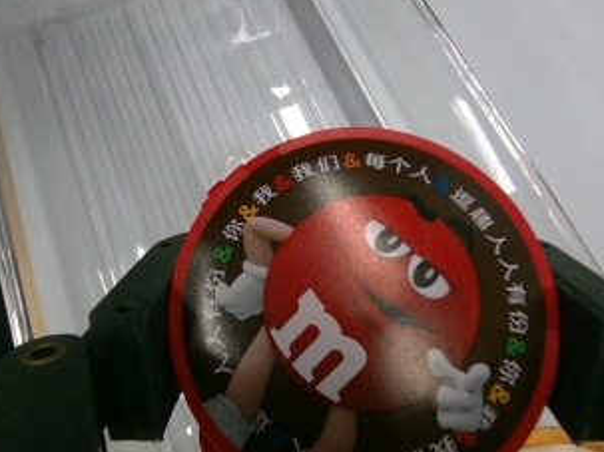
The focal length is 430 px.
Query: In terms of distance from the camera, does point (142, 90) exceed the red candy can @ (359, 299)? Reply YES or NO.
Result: YES.
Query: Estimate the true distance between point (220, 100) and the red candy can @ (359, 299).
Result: The Euclidean distance from point (220, 100) to the red candy can @ (359, 299) measures 17.9 cm.
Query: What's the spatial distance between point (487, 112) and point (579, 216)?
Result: From point (487, 112) to point (579, 216) it is 6.8 cm.
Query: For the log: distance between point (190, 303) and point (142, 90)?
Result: The estimated distance from point (142, 90) to point (190, 303) is 18.6 cm.
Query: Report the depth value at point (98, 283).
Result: Looking through the camera, point (98, 283) is about 19.7 cm away.
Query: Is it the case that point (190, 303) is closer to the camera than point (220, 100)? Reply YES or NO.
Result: YES.
